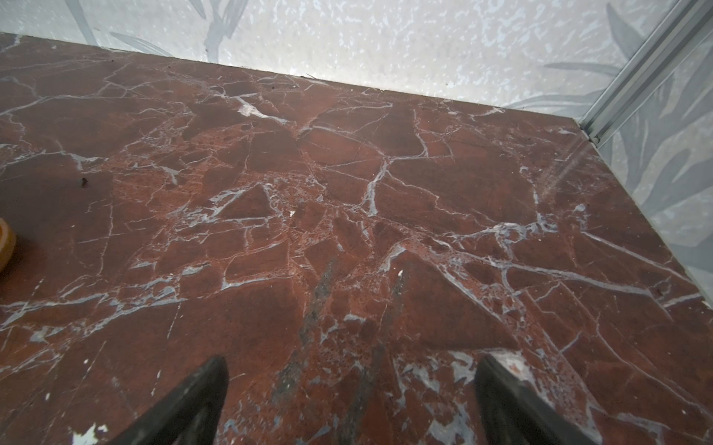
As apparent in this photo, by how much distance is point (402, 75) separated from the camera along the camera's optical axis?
0.387 metres

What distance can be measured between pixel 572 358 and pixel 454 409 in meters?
0.091

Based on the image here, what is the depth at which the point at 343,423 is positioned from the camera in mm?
136

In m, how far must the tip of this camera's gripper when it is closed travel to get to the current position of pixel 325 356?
0.067

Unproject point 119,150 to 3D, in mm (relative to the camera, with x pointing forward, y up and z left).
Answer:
(248, 69, 226)

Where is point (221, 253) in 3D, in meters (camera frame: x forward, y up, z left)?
(0.190, -0.020, 0.095)

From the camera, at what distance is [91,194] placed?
0.700 feet

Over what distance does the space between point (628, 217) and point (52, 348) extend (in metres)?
0.469

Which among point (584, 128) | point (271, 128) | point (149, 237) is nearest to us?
point (149, 237)

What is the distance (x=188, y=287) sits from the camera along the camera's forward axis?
0.173 m

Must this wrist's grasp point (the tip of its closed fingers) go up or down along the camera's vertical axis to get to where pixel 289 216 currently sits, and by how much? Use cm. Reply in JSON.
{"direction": "up", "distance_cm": 5.7}

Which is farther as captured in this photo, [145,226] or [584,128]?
[584,128]

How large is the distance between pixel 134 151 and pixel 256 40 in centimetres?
24.5

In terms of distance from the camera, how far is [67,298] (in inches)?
6.40

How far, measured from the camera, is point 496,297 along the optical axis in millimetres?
187

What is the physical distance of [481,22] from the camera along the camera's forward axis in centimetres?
33.0

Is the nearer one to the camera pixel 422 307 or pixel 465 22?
pixel 422 307

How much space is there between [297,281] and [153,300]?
95 millimetres

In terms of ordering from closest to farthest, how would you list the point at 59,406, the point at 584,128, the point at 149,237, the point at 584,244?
1. the point at 59,406
2. the point at 149,237
3. the point at 584,244
4. the point at 584,128

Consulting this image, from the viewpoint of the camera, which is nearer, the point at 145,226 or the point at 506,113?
the point at 145,226

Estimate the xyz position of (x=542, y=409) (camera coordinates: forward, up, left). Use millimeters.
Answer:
(65, -45, -51)

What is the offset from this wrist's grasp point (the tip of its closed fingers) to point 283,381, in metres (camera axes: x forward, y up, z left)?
(0.051, -0.035, 0.036)

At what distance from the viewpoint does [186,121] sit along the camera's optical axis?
0.283 metres

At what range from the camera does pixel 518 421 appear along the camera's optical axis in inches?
2.75

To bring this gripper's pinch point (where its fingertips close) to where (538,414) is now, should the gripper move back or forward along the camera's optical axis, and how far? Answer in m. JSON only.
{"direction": "back", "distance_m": 0.031}

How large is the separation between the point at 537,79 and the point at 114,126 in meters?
0.546

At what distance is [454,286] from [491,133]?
22.4 centimetres
